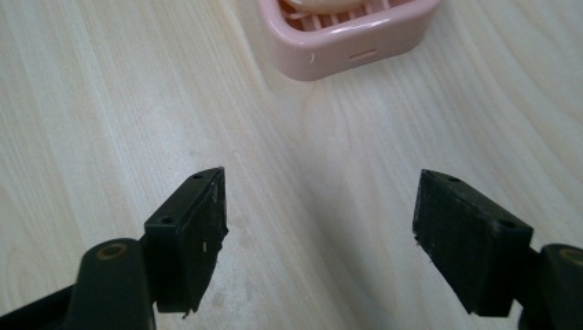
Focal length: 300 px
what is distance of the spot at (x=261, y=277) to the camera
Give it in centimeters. 15.1
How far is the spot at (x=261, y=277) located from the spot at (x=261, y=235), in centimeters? 2.1
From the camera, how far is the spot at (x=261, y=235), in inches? 6.0
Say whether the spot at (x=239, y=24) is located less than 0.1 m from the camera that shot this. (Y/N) N
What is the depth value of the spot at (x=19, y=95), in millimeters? 170
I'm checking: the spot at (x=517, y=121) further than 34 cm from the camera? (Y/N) N
